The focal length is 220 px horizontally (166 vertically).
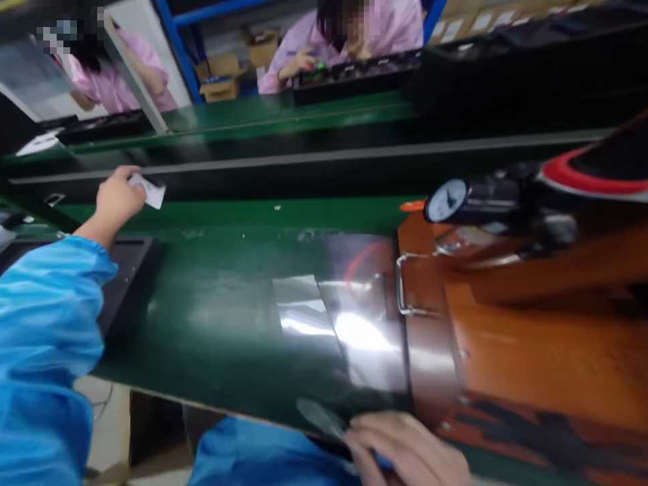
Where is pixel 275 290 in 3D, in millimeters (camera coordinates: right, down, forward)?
(-77, 107, 362)

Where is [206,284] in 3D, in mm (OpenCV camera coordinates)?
(-199, 100, 345)

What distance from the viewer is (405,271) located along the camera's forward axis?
387 millimetres

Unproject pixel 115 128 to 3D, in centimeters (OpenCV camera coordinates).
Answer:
(-84.8, -67.3, 67.8)

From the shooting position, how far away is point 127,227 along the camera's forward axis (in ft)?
1.342

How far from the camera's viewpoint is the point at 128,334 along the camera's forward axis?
0.261 metres

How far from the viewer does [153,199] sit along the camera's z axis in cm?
32.4

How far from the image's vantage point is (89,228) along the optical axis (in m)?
0.197

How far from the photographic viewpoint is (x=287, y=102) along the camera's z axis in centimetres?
95.2

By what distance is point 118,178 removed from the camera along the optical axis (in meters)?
0.250

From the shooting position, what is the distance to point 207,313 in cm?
31.7

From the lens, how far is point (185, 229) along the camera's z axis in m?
0.432
